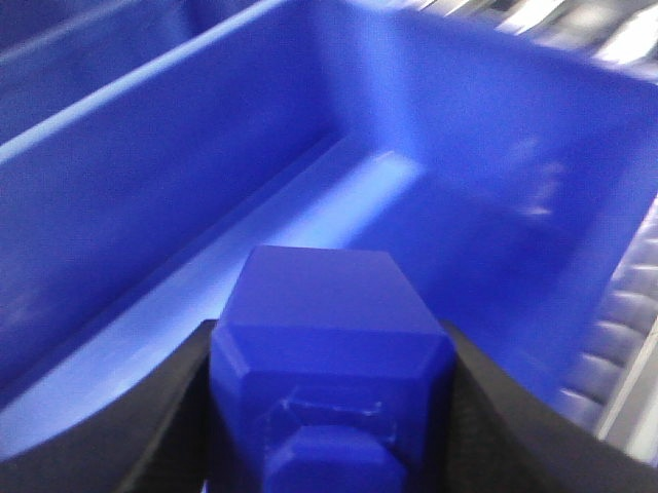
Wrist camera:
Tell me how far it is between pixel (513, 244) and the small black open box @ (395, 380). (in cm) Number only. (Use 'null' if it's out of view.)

null

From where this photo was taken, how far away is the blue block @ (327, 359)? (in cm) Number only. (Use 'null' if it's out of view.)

8.8

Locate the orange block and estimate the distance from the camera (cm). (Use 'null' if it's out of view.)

null

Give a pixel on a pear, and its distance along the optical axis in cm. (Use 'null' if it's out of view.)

null

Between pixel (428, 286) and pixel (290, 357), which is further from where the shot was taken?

pixel (428, 286)

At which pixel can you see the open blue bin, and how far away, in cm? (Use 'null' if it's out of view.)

(153, 204), 42.4 cm

